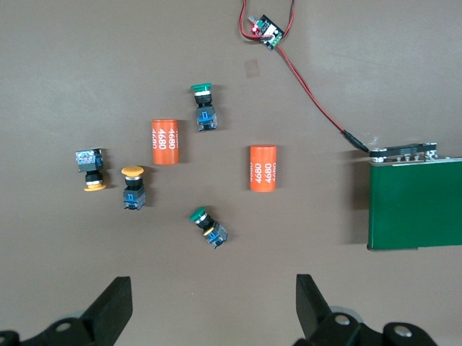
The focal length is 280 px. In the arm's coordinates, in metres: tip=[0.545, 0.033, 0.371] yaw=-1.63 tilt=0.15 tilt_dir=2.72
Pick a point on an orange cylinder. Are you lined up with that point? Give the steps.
Orange cylinder: pixel (262, 154)
Spot straight below the gripper: (238, 163)
Offset right in the picture ~ 0.043 m
Offset up in the picture ~ 0.025 m
Picture right, in the arm's axes = (cos(yaw), sin(yaw)) = (cos(-1.63), sin(-1.63)) = (-0.059, -0.998)
Picture up, in the arm's axes = (-sin(yaw), cos(yaw)) = (0.998, -0.059)
Move = offset right * picture right + offset up * picture up = 0.043 * (-0.059, -0.998) + 0.025 * (0.998, -0.059) = (0.022, -0.044) m
New position = tip + move = (0.545, 0.033) + (0.022, -0.044) = (0.567, -0.011) m
Length of the move = sqrt(0.022**2 + (-0.044)**2) = 0.049 m
Lined up (within 0.02 m)? 0.049 >= 0.02, so no
